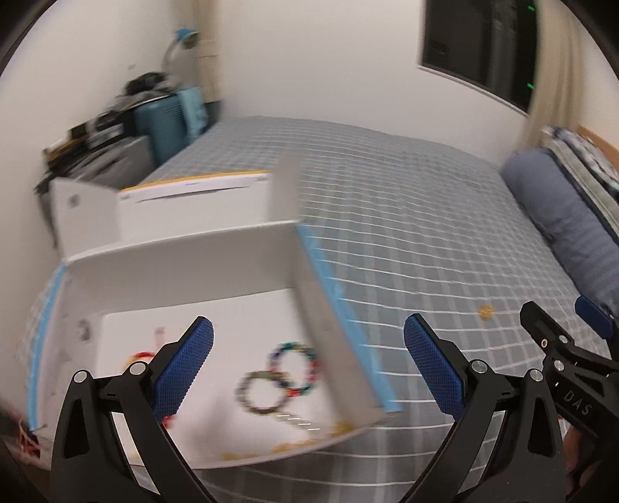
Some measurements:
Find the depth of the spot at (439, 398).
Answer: Approx. 66 millimetres.
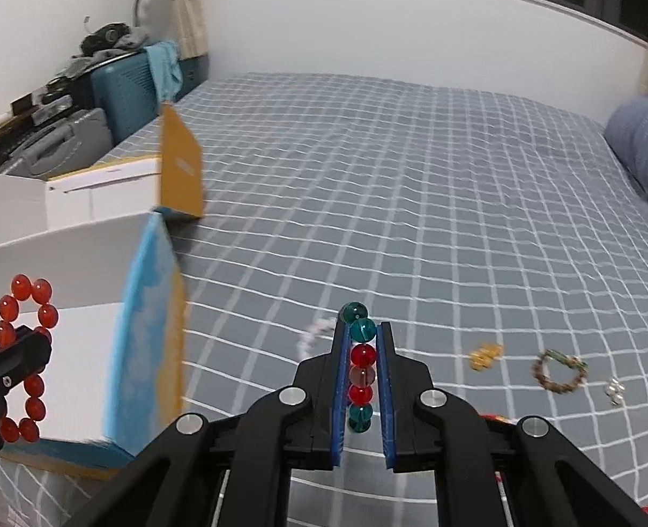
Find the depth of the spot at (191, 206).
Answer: Approx. 435 millimetres.
